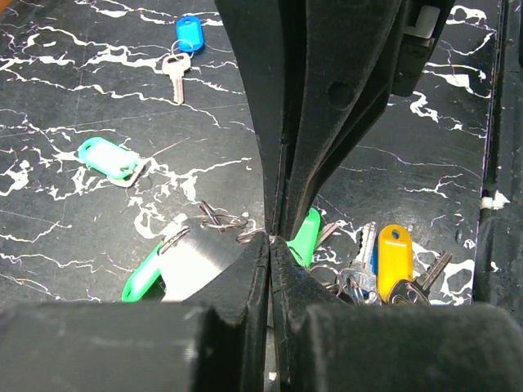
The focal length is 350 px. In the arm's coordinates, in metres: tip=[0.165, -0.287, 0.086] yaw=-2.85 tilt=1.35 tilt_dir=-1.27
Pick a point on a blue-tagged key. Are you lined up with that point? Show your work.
Blue-tagged key: pixel (188, 26)
Spot straight below the gripper: (275, 283)
Error right in the picture ≈ -0.077 m
Error up in the picture ≈ 0.224 m
Picture right, in the arm's axes = (cos(yaw), sin(yaw)) = (cos(-2.85), sin(-2.85)) = (-0.958, -0.287)
Picture up, in the arm's axes = (-sin(yaw), cos(yaw)) = (0.287, -0.958)
Move = error right * picture right + error up * picture up = -0.077 * (-0.958, -0.287) + 0.224 * (0.287, -0.958) = (0.138, -0.192) m
Goal = tip + move = (0.165, -0.287) + (0.138, -0.192) = (0.303, -0.479) m
Length of the move = sqrt(0.138^2 + (-0.192)^2) = 0.236 m
Lined up (within 0.02 m)? 0.236 >= 0.02, so no
